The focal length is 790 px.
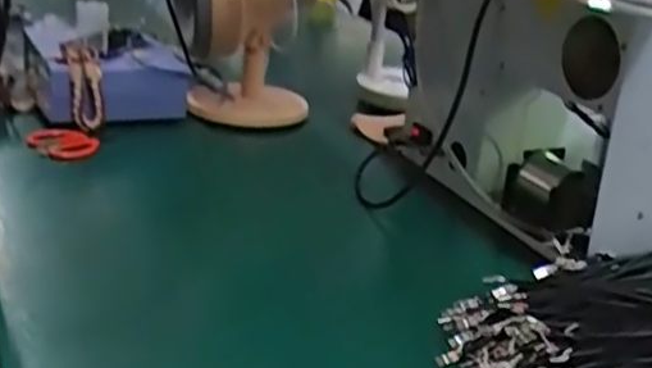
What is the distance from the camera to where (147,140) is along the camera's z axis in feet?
3.546

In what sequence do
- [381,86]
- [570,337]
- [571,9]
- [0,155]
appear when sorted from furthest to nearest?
[381,86] → [0,155] → [571,9] → [570,337]

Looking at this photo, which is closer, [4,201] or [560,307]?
[560,307]

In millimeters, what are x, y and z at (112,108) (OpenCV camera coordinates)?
(-290, -103, 1092)

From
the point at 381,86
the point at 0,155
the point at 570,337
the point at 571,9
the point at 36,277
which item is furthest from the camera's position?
the point at 381,86

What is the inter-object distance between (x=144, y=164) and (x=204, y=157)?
79 millimetres

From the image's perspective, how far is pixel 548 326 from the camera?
65.4 centimetres

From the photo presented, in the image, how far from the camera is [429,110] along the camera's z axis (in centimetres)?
105.6

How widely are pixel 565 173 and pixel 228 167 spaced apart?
422mm

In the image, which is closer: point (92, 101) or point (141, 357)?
point (141, 357)

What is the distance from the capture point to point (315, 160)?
1120 millimetres

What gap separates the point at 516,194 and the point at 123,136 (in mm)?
520

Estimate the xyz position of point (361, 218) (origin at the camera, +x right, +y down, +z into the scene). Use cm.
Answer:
(4.6, 4.4, 100.6)

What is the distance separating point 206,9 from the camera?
1.113 m

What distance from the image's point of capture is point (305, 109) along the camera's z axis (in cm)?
127.0

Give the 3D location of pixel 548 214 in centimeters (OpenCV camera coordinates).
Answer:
(24.6, 3.4, 86.6)

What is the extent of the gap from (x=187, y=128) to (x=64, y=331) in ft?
1.702

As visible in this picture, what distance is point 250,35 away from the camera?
3.852 feet

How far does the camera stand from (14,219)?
814 mm

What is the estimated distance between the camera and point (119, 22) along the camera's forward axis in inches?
49.54

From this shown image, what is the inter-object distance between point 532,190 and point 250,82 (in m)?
0.540

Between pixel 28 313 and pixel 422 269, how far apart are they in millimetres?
461
